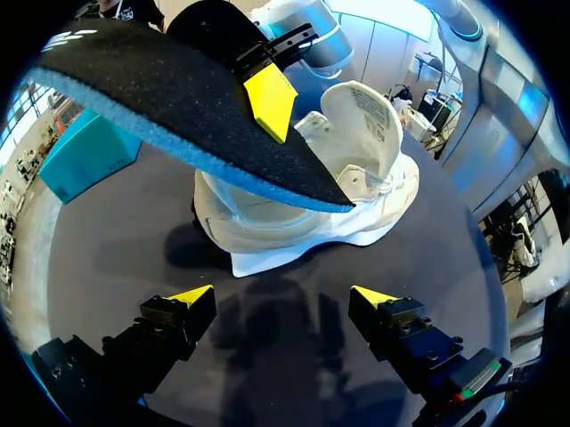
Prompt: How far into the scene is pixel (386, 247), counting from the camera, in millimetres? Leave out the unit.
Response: 215

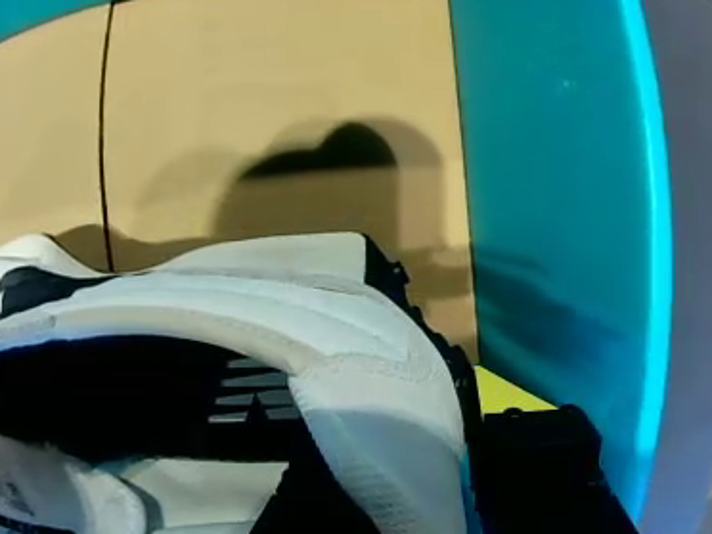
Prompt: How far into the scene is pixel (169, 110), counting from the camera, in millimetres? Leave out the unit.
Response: 195

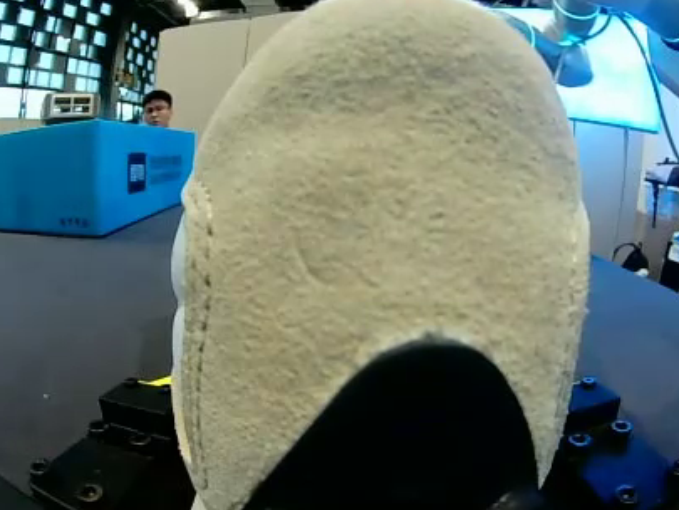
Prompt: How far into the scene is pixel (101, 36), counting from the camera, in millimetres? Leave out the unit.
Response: 4121

